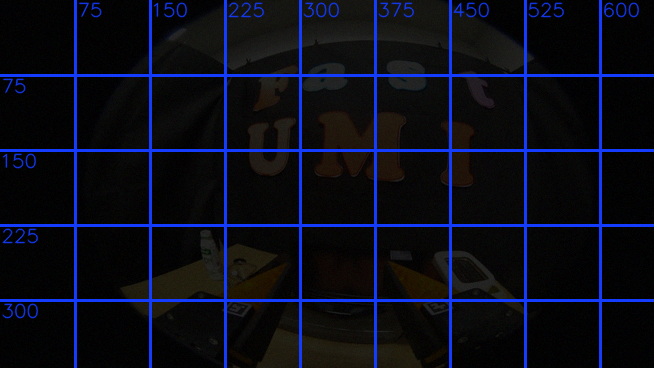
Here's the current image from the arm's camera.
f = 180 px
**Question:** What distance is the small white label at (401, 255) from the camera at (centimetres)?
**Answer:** 32 cm.

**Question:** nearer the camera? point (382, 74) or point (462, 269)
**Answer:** Point (462, 269).

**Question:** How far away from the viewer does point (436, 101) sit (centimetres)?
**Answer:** 53 cm.

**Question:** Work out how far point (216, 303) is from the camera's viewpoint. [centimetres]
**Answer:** 6 cm.

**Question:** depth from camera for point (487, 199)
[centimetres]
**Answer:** 48 cm.

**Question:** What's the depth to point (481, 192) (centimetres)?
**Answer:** 49 cm.

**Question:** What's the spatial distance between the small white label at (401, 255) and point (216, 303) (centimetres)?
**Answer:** 35 cm.

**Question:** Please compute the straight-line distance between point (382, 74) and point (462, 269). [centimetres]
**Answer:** 83 cm.

